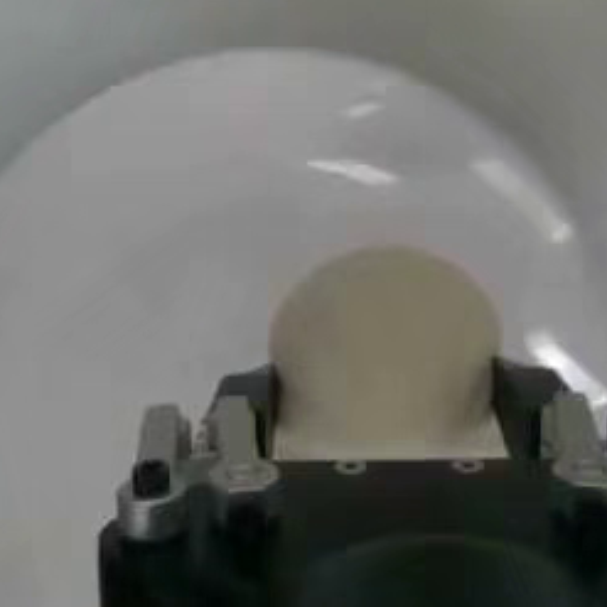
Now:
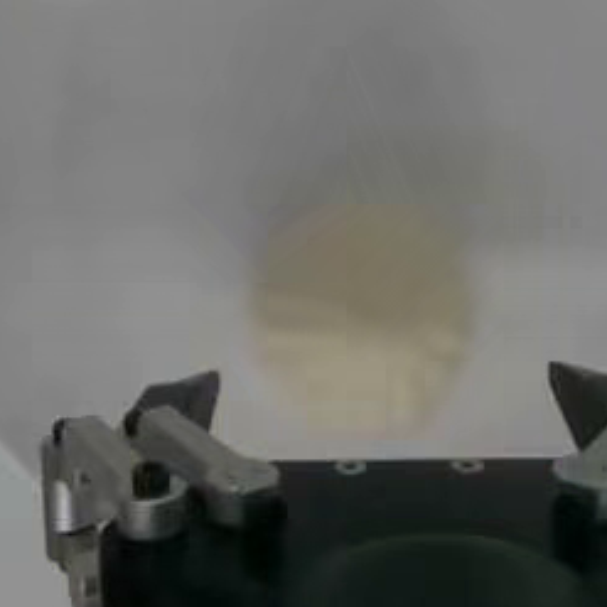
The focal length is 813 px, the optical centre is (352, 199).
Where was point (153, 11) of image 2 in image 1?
[111, 307]
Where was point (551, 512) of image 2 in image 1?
on the gripper
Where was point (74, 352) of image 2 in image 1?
[32, 589]
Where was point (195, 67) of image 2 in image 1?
[143, 349]
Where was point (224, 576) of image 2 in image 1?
on the gripper
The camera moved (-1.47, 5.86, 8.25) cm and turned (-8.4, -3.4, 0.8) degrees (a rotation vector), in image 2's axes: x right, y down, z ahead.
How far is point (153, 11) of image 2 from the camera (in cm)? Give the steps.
In image 1: (111, 307)
Lens distortion: small
Corrected for the turn = (111, 307) rotated by (8.4, 3.4, -0.8) degrees = (165, 189)
Disparity in y = 189 - 11 = 178 px
Pixels from centre = 189 - 199 = -10 px
Depth = (focal length * move down - pixels from centre * move ahead) / disparity = (813 * 5.86 - (-10) * 8.25) / 178 = (4764.18 - (-82.5)) / 178 = 4846.68 / 178 = 27.2 cm
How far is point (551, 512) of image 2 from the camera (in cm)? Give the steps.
In image 1: it moves with the camera, so can't triangulate
Depth: about 15.0 cm
